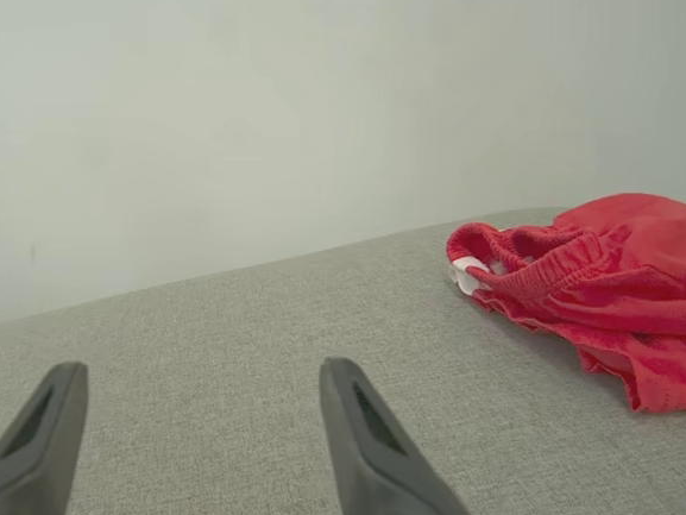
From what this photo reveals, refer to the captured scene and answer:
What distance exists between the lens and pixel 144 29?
0.560 m

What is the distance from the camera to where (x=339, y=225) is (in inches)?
26.24

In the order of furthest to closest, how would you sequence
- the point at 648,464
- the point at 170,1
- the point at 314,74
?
1. the point at 314,74
2. the point at 170,1
3. the point at 648,464

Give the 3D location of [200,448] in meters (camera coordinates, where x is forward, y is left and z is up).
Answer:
(0.254, 0.065, -0.088)

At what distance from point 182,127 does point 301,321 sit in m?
0.320

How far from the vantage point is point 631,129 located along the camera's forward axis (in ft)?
2.341

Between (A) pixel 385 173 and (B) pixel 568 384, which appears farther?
(A) pixel 385 173

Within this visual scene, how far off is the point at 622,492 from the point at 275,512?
130 millimetres

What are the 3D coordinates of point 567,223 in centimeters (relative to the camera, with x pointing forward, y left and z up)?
(37.1, -12.5, 1.7)

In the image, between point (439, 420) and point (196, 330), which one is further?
point (196, 330)

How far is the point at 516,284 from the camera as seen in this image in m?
0.303

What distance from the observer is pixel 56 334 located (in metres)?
0.382

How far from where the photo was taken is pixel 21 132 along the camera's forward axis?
55.3 centimetres

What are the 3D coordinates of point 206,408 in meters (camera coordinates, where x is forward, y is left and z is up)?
(0.281, 0.068, -0.075)

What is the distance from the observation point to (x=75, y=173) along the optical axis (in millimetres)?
578

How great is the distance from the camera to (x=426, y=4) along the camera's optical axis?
24.49 inches

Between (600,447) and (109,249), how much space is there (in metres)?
0.515

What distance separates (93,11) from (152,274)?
257 mm

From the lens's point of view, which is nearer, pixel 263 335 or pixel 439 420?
pixel 439 420

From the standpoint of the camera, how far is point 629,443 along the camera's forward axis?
0.249m

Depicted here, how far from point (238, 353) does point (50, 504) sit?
0.254 meters

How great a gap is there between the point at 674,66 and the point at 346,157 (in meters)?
0.347

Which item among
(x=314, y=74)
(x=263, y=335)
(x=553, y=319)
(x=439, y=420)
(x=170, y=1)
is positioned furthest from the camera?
(x=314, y=74)
